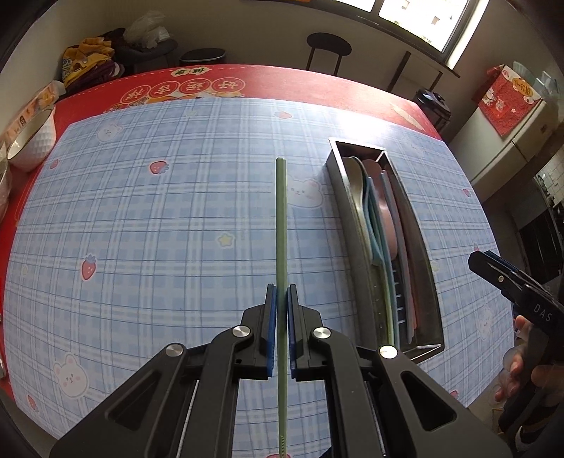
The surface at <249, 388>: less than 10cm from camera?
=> No.
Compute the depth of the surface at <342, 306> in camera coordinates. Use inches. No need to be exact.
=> ~8in.
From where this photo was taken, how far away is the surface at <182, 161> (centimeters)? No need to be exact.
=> ~26cm.
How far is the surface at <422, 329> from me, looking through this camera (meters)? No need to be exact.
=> ~0.19m.
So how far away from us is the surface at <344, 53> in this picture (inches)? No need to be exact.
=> ~33in.
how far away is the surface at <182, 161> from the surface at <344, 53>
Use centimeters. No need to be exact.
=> ~115cm.
